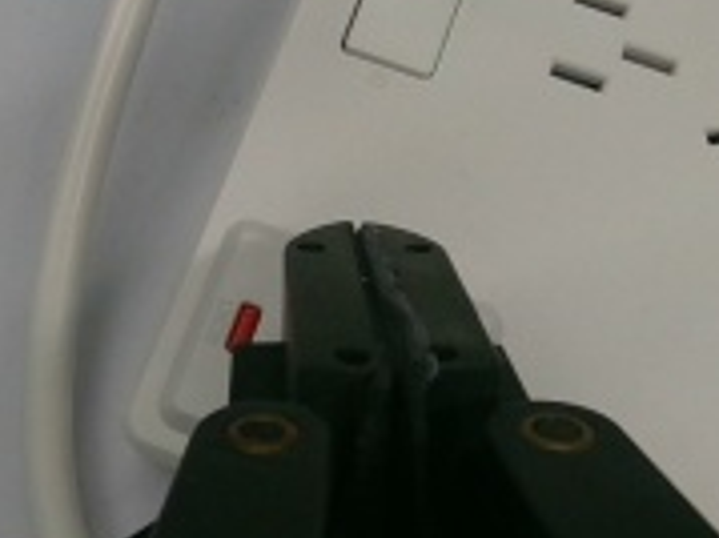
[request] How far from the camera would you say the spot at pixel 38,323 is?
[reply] 12.1cm.
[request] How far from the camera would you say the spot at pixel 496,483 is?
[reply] 7.4cm.
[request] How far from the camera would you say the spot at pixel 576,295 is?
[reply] 11.8cm.
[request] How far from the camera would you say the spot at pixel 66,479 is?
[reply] 12.0cm.
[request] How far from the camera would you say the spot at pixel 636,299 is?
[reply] 11.9cm.
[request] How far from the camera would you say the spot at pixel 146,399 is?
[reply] 11.0cm.
